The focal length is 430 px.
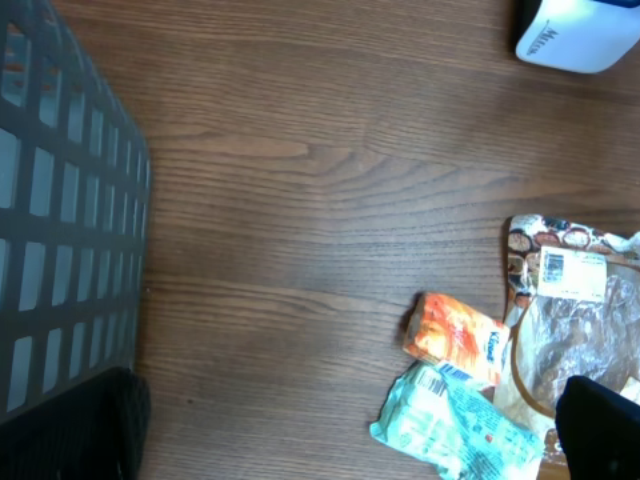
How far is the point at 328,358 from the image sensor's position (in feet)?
1.17

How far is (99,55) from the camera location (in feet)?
1.22

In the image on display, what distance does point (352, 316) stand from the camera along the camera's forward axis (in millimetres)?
359

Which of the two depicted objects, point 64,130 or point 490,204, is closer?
point 64,130

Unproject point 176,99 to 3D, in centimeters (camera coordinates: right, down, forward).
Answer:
(-11.9, -11.8, 37.0)

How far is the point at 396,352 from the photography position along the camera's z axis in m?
0.36

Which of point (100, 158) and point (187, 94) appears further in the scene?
point (187, 94)

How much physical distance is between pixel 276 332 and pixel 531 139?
0.28 m

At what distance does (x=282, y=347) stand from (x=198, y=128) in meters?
0.19

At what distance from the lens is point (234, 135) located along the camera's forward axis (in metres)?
0.37

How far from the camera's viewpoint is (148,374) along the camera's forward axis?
35.3cm

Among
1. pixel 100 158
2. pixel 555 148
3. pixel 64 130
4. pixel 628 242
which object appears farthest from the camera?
pixel 555 148

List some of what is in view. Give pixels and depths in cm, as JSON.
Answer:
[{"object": "basket", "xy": [14, 200], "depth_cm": 16.5}]

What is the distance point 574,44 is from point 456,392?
0.30 metres

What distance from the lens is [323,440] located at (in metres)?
0.35

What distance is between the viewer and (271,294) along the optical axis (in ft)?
1.18

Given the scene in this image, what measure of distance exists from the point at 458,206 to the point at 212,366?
24.4 cm

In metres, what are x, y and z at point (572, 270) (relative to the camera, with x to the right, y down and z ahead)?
(0.200, 0.024, 0.328)
